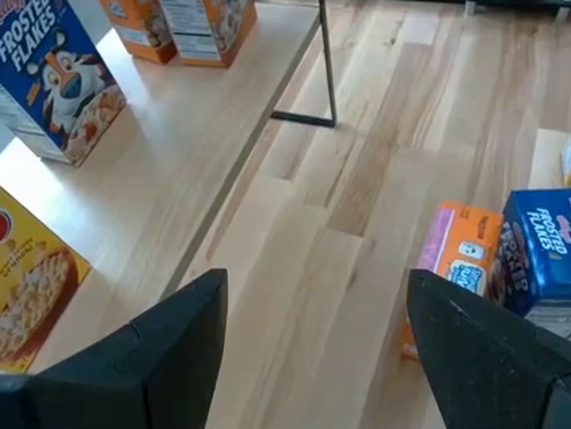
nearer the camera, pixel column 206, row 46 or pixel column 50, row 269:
pixel column 50, row 269
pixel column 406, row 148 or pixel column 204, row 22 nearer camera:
pixel column 204, row 22
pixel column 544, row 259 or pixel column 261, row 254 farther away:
pixel column 261, row 254
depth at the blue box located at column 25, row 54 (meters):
0.263
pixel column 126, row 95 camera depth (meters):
0.358
